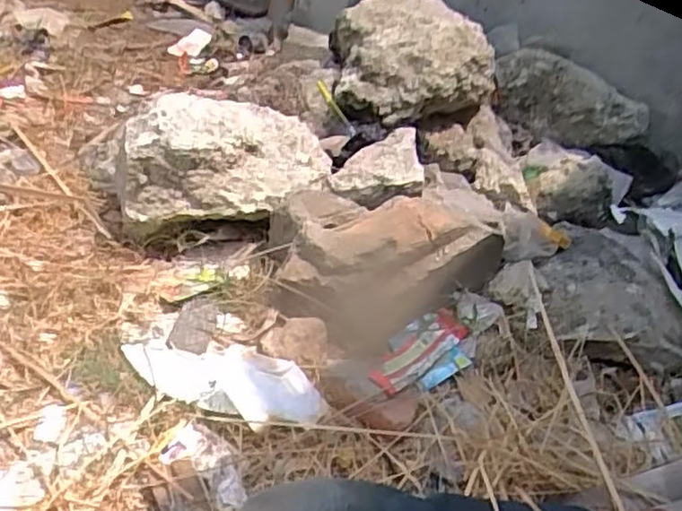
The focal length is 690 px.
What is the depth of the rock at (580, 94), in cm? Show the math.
Edge pixels: (496, 60), (643, 136)
True size ≈ 37.6 cm
Size in the image = √((643 - 496)² + (136 - 60)²) = 165 px
Distance from the camera = focal length · true size / size in the image = 690 · 37.6 / 165 = 157.2 cm
